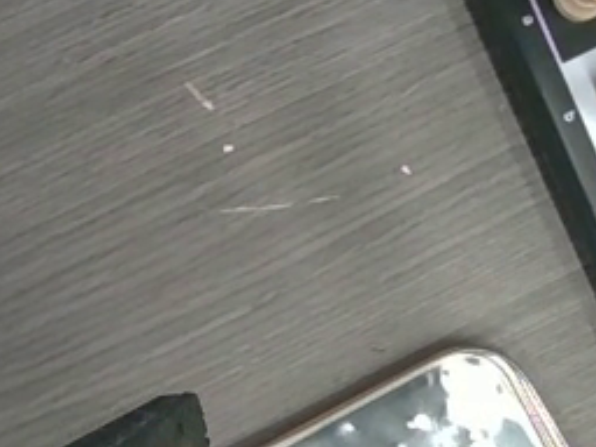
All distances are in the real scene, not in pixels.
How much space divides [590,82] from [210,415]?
6.35 inches

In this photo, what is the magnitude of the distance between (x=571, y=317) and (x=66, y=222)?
0.164m

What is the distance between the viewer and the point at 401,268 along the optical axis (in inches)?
12.91

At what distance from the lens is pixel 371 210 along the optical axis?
12.85 inches

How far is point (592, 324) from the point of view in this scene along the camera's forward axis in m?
0.328

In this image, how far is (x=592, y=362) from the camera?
0.329 meters

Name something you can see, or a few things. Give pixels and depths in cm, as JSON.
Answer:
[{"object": "silver tray", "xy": [527, 375], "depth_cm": 33.0}]

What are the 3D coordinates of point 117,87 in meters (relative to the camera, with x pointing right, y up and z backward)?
(-0.053, 0.041, -0.326)

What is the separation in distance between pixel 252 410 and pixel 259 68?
0.359 ft

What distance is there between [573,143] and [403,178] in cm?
5.5

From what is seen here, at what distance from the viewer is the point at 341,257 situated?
1.077 feet

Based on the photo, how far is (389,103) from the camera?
0.323 m

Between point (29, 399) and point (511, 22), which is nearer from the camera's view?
point (511, 22)

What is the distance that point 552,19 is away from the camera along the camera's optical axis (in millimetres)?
304

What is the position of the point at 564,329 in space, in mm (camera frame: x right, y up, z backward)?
(89, -35, -328)

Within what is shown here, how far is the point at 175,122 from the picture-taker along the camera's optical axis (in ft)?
1.069

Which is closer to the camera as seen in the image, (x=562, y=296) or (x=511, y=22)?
(x=511, y=22)
